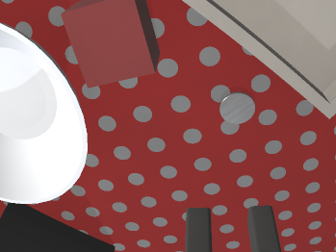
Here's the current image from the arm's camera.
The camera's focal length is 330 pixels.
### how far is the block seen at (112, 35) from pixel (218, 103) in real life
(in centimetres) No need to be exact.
8 centimetres

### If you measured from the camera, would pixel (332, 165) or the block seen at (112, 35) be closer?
the block seen at (112, 35)

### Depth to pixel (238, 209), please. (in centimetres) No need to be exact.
25 centimetres

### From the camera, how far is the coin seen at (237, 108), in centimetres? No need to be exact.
20 centimetres

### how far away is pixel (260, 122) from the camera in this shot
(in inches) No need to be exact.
8 inches

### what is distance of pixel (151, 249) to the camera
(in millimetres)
291 millimetres

